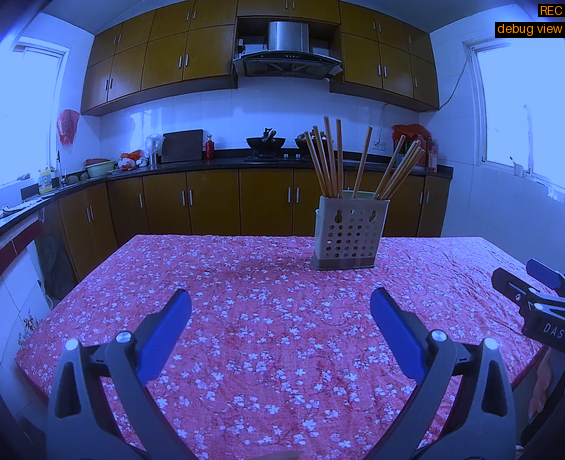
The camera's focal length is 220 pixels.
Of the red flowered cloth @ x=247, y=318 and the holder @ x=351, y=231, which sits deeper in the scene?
holder

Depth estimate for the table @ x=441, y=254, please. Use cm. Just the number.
46.8

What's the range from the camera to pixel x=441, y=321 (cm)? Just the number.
25.0

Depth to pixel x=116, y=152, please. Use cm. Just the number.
174.8

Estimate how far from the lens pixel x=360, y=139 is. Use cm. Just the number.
196.6

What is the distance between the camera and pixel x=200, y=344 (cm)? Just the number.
23.0

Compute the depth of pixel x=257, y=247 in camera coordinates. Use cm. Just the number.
49.6

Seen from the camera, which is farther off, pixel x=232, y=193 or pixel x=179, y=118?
pixel x=179, y=118

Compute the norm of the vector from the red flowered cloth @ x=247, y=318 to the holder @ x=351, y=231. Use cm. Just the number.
23.8

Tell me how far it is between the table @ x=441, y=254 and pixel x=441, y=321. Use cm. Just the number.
29.4

